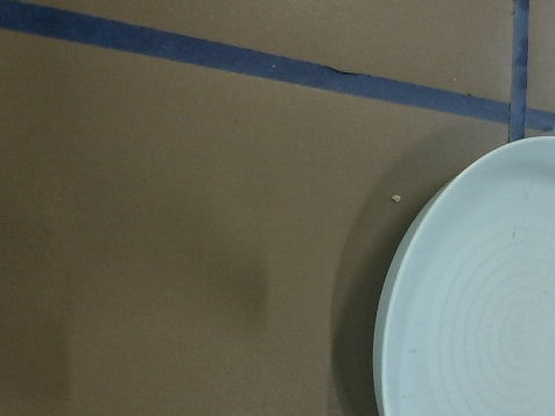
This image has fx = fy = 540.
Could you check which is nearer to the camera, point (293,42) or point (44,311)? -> point (44,311)
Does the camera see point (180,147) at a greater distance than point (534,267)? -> Nope
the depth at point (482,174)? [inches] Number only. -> 9.1
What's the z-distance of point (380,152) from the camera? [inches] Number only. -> 8.9
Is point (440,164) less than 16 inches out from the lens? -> Yep
